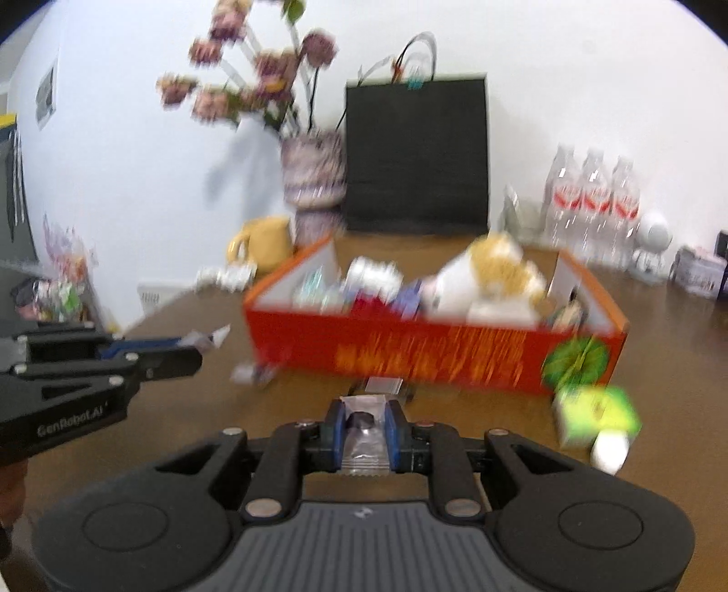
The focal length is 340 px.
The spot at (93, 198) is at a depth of one thousand thirty millimetres.
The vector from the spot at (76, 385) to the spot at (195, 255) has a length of nine hundred seventy-nine millimetres.
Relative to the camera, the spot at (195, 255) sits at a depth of nine hundred forty-eight millimetres.
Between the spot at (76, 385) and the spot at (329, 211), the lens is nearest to the spot at (76, 385).
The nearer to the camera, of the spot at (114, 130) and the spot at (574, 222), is the spot at (574, 222).
